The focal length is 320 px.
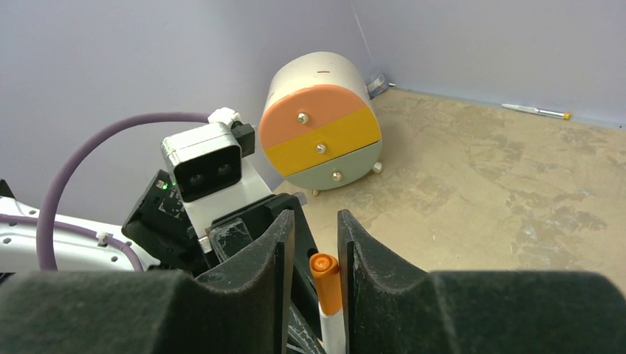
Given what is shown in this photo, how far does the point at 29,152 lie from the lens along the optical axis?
1.843ft

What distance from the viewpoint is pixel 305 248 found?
206mm

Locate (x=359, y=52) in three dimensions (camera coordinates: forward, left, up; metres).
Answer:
(0.893, -0.115, 0.361)

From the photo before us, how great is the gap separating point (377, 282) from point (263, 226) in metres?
0.16

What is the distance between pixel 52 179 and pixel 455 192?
2.465 feet

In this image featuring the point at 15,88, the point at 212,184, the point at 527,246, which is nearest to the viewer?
the point at 212,184

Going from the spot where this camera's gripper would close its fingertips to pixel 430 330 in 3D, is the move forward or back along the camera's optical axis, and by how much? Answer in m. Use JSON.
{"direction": "back", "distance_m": 0.112}

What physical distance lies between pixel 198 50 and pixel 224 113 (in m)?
0.53

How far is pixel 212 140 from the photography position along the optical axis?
189 millimetres

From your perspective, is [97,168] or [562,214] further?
[97,168]

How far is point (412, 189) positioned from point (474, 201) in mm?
119

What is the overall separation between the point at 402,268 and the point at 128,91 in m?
0.69

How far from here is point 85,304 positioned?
0.03 m

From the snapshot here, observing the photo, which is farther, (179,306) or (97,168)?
(97,168)

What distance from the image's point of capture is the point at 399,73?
2.856ft

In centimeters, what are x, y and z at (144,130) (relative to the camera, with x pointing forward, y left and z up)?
(65.5, 36.1, 10.4)

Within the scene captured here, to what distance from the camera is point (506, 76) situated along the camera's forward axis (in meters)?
0.64

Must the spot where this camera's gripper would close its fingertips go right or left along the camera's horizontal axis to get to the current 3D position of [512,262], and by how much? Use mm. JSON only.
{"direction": "right", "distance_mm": 280}

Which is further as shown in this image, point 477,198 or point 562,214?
point 477,198

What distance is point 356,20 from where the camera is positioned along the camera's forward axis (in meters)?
0.85

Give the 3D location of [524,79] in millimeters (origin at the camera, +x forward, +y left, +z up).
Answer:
(612, -399, 198)

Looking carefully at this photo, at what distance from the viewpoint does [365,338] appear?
0.226 ft

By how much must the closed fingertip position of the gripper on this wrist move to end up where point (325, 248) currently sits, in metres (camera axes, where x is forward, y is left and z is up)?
(0.477, -0.015, -0.115)

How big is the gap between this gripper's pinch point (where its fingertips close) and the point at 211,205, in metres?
0.09

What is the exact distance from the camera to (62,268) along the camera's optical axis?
11.68 inches

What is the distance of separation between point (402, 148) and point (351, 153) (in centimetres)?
15.2

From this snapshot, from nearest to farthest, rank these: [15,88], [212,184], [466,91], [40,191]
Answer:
[212,184], [15,88], [40,191], [466,91]
